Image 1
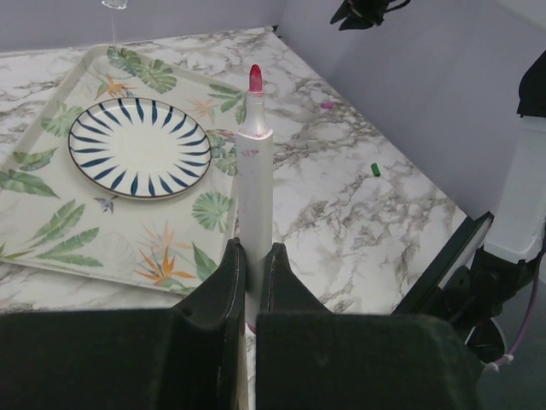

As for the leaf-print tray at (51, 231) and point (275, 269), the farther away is the leaf-print tray at (51, 231).
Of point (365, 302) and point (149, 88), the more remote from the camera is point (149, 88).
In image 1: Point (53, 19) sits 56 cm from the camera.
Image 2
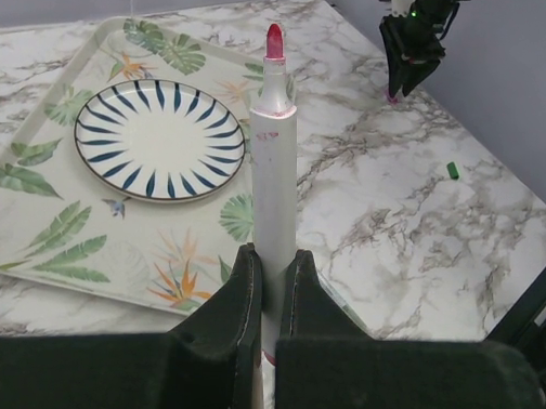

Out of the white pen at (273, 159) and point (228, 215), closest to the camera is the white pen at (273, 159).
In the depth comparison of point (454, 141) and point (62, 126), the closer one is point (62, 126).
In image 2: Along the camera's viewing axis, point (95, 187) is 49 cm out.
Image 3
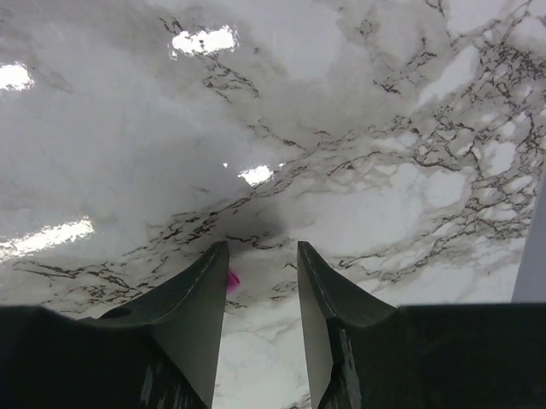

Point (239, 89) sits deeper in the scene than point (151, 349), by 7 cm.
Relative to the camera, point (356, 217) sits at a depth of 18 cm.
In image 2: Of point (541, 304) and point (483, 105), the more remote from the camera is point (483, 105).
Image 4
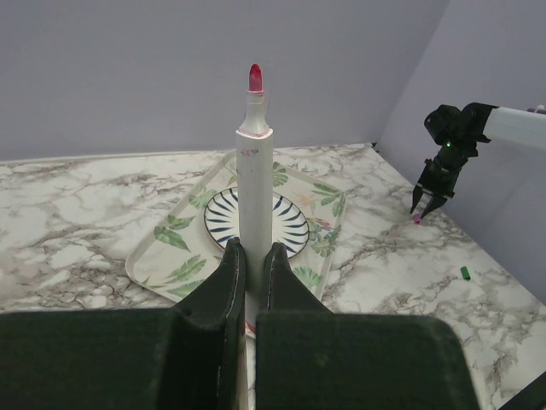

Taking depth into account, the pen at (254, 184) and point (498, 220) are 88 cm apart.
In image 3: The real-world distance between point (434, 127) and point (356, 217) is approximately 6 cm.
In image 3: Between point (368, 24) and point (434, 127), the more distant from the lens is point (434, 127).
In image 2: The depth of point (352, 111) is 71 cm.
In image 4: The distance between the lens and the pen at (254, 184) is 12 cm.
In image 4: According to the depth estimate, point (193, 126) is 76 cm from the camera.
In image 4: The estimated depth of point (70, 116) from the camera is 63 cm.
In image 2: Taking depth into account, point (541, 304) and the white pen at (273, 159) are 62 cm apart.
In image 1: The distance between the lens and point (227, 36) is 81 cm.
